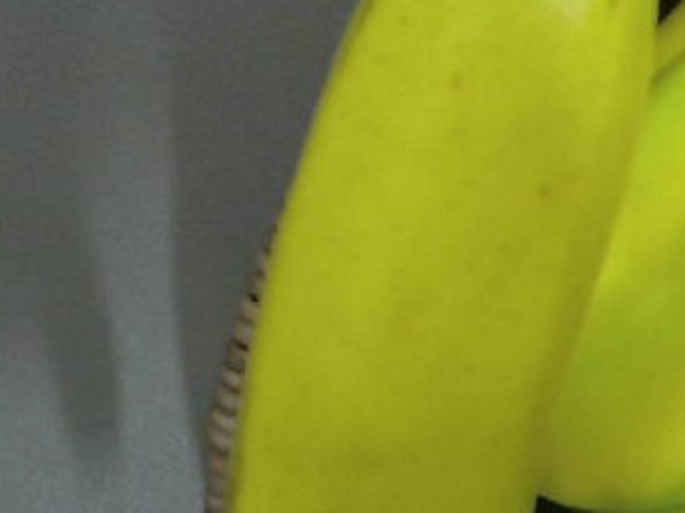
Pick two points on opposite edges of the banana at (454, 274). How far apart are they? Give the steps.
True size ≈ 3.6 cm
Edge pixels: (276, 239), (586, 300)
Apparent size = √((586 - 276)² + (300 - 239)²) = 316 px
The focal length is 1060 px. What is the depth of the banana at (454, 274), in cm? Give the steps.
Depth = focal length × true size / apparent size = 1060 × 3.6 / 316 = 12.1 cm
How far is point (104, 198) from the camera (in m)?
0.183
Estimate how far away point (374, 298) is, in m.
0.116
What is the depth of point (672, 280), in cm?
13.6
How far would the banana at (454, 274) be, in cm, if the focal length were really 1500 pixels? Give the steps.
Depth = focal length × true size / apparent size = 1500 × 3.6 / 316 = 17.1 cm
